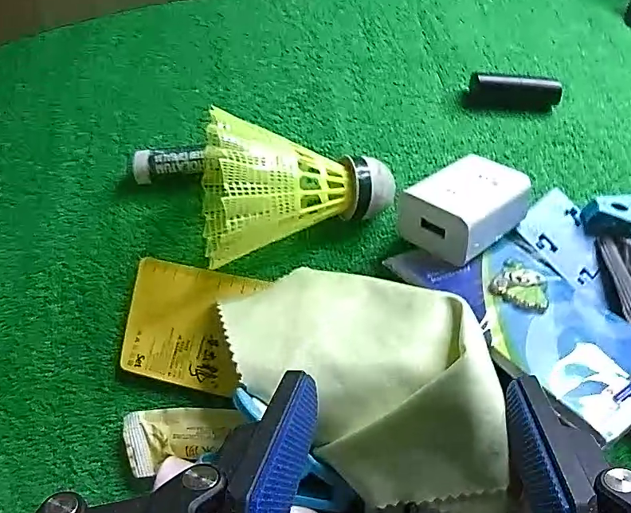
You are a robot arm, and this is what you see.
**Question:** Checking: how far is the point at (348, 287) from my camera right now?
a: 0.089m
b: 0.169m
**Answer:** b

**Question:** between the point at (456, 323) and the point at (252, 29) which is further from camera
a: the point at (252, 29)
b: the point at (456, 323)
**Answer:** a

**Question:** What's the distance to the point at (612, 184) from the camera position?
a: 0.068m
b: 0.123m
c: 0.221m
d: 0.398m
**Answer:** c

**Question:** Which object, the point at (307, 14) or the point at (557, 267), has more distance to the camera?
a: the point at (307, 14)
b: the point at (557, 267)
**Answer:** a

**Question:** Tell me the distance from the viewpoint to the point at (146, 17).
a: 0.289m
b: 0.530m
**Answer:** a

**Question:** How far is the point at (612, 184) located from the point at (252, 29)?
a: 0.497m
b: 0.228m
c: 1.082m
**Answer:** b

